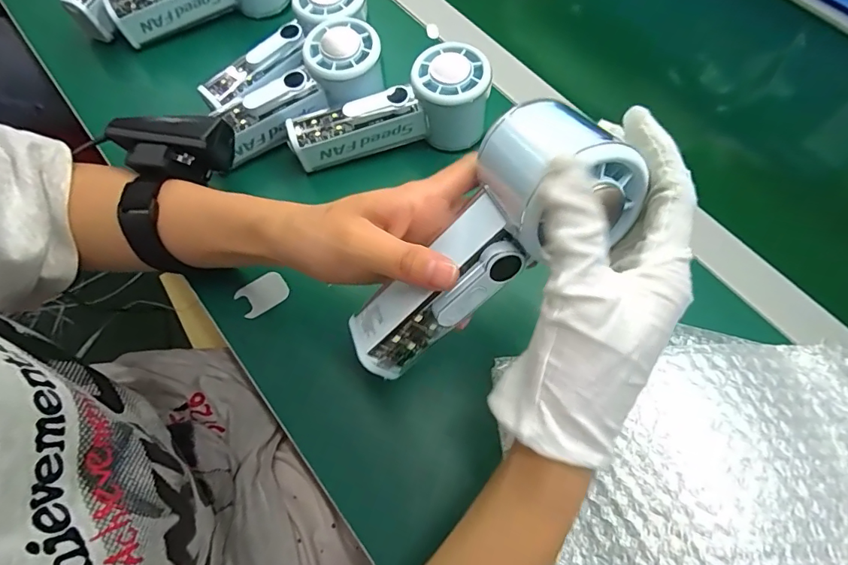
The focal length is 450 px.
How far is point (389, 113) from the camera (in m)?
0.319
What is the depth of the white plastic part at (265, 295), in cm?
31.7
